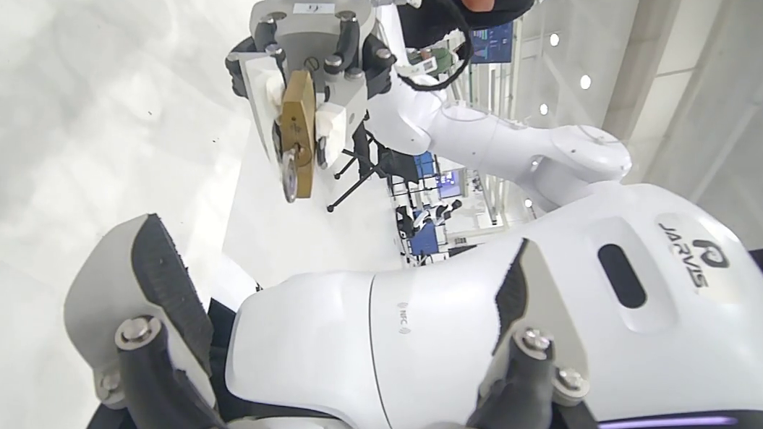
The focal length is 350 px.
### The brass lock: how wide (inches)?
approximately 0.6 in

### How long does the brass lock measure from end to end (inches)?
approximately 2.1 in

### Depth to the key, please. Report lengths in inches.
approximately 5.6 in

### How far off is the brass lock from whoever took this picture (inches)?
approximately 5.1 in

